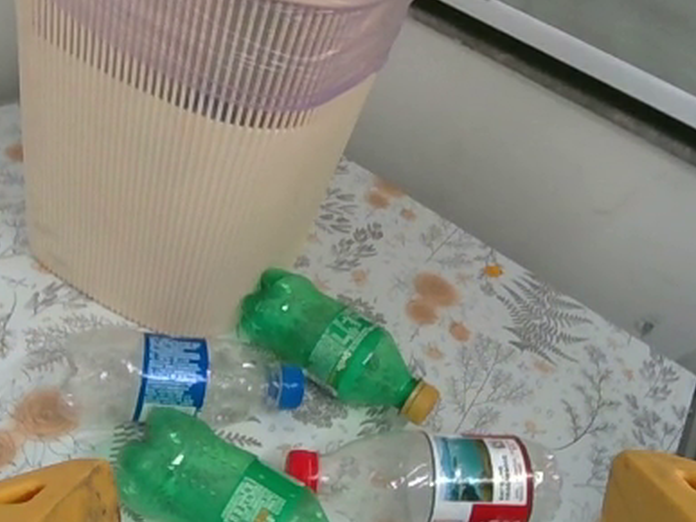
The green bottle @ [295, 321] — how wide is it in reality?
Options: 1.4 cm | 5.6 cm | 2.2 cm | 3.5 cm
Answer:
5.6 cm
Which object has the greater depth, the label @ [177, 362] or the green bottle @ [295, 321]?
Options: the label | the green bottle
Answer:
the green bottle
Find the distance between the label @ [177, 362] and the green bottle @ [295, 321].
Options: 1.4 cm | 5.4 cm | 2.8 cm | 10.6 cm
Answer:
10.6 cm
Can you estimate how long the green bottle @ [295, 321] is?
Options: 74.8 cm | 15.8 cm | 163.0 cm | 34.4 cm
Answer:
15.8 cm
